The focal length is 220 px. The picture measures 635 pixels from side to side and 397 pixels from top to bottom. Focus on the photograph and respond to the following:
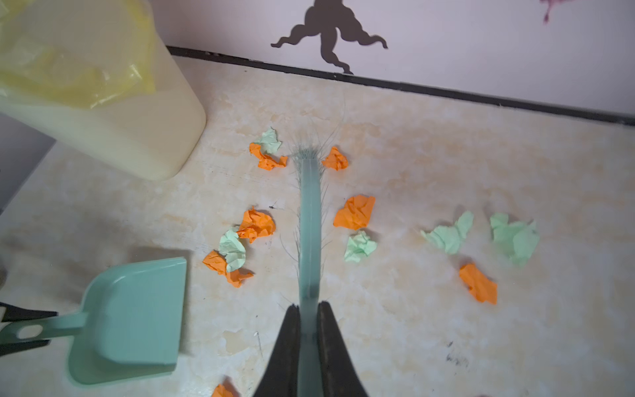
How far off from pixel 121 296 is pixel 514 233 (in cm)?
59.7

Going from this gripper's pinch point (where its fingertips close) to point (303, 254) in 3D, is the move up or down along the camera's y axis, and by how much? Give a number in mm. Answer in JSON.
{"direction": "up", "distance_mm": 22}

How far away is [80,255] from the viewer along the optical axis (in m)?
0.396

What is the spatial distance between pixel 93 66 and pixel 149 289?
299 millimetres

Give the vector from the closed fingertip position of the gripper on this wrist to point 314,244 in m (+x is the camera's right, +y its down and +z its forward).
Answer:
(0.004, -0.027, 0.007)

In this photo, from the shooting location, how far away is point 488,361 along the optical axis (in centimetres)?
28.3

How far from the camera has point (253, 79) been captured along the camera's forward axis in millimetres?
509

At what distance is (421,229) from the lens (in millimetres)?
351

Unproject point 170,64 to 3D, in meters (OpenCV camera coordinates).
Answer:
(-0.219, -0.185, 0.355)

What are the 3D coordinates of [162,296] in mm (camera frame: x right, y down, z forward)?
(-229, 159, 351)

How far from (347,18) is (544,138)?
15.87 inches

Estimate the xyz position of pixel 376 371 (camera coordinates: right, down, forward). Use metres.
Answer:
(0.089, 0.224, 0.291)

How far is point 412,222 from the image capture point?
0.356 metres

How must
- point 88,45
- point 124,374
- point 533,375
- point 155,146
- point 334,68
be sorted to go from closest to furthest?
1. point 88,45
2. point 533,375
3. point 124,374
4. point 155,146
5. point 334,68

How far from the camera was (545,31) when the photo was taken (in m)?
0.354

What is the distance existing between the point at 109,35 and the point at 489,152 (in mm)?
569

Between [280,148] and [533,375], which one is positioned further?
[280,148]

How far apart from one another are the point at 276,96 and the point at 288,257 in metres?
0.320

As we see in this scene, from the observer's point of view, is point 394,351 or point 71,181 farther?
point 71,181

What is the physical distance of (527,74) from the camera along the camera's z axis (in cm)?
40.9

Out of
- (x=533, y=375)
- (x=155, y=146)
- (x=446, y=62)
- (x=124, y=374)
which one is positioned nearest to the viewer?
(x=533, y=375)

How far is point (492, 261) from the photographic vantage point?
0.324 meters

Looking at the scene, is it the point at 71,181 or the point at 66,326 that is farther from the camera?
the point at 71,181

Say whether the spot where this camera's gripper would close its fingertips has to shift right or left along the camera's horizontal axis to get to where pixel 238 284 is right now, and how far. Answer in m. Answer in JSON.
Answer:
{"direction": "left", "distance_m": 0.104}

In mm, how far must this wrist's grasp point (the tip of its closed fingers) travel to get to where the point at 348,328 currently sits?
262

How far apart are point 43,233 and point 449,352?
70.7 centimetres

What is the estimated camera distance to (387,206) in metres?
0.370
